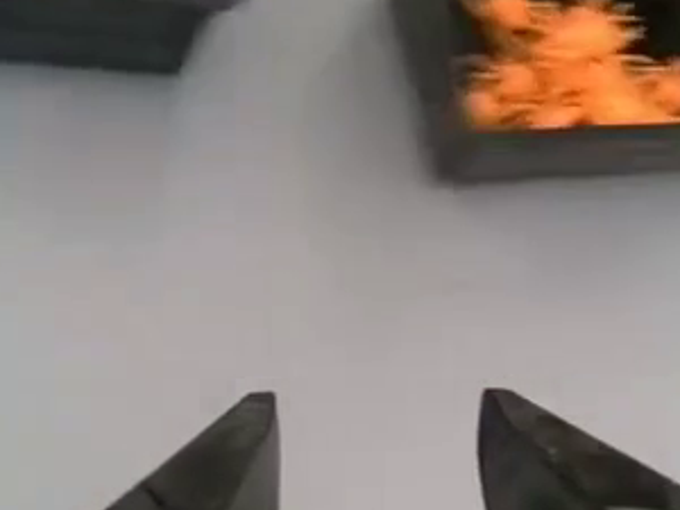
Between pixel (545, 19) and pixel (239, 345), the one lying at greater depth is pixel (545, 19).
Out of pixel (377, 107) and pixel (66, 32), the one further from the camera is pixel (377, 107).
When pixel (413, 279) and pixel (103, 459) are compared by distance to the camera, the closer is pixel (103, 459).
From the viewpoint of this photo, pixel (495, 75) is 26.6cm away.
Pixel (103, 459) and pixel (239, 345) are 5.0cm apart.
